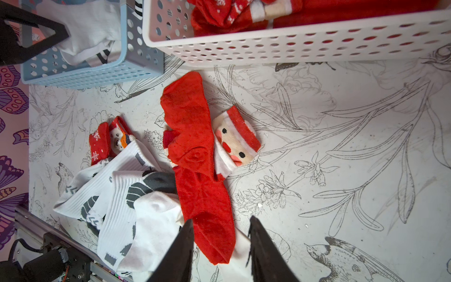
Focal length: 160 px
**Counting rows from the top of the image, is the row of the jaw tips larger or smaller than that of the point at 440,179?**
larger

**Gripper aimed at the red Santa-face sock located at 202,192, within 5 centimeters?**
no

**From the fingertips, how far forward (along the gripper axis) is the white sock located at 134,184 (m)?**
0.145

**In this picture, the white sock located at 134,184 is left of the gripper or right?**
left

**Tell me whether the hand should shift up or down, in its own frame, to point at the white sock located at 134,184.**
down

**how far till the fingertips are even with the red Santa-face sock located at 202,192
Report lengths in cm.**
12.1

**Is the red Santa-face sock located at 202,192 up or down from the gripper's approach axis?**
down

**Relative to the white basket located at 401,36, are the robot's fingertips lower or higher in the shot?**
lower

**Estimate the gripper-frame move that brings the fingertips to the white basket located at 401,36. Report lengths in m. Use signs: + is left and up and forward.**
-0.134, 0.098, 0.076

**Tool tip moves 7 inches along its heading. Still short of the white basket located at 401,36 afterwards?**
no

